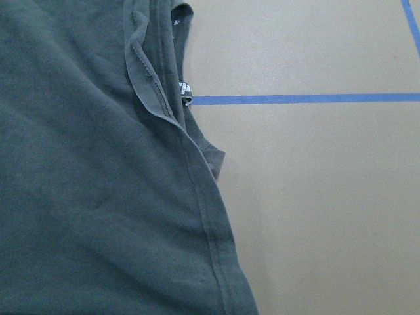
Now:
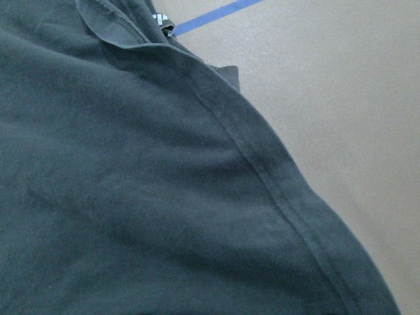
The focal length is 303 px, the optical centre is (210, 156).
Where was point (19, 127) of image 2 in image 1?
[49, 135]
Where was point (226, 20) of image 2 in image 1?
[232, 108]
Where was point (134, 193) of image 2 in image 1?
[119, 221]
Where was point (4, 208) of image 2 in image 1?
[19, 195]
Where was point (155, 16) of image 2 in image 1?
[181, 84]
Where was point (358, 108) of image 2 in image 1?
[294, 216]
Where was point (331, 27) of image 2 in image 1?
[301, 147]
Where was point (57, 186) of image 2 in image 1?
[65, 194]
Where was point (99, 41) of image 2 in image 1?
[132, 90]
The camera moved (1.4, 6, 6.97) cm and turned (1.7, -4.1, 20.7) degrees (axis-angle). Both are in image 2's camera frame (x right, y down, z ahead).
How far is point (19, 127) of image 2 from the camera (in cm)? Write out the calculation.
Same point in image 1: (49, 135)
Lens distortion: small
Corrected for the turn = (49, 135) rotated by (-1.7, 4.1, -20.7) degrees = (80, 197)
Disparity in y = 197 - 127 = 70 px
Pixels from centre = 197 - 156 = 41 px
Depth = (focal length * move down - pixels from centre * move ahead) / disparity = (303 * 6 - 41 * 6.97) / 70 = (1818 - 285.77) / 70 = 1532.23 / 70 = 21.9 cm
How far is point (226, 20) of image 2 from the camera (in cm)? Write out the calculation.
Same point in image 1: (232, 108)
Lens distortion: small
Corrected for the turn = (232, 108) rotated by (-1.7, 4.1, -20.7) degrees = (236, 108)
Disparity in y = 108 - 20 = 88 px
Pixels from centre = 108 - 156 = -48 px
Depth = (focal length * move down - pixels from centre * move ahead) / disparity = (303 * 6 - (-48) * 6.97) / 88 = (1818 - (-334.56)) / 88 = 2152.56 / 88 = 24.5 cm
